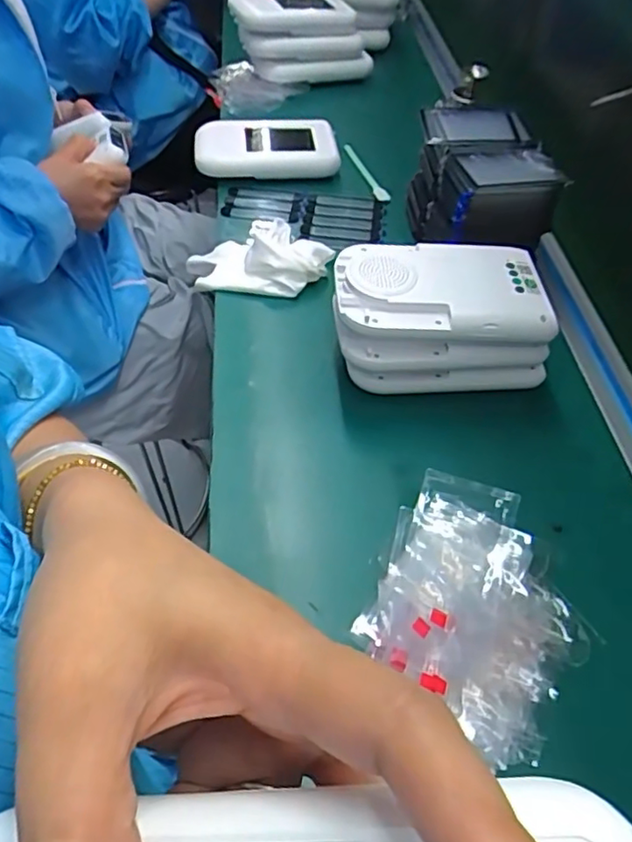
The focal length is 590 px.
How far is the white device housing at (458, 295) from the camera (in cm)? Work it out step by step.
Edges: (334, 289), (549, 299)
True span ≈ 15.6 cm
Span in the image = √((549 - 334)² + (299 - 289)²) = 215 px
Distance = focal length · true span / span in the image = 590 · 15.6 / 215 = 42.8 cm
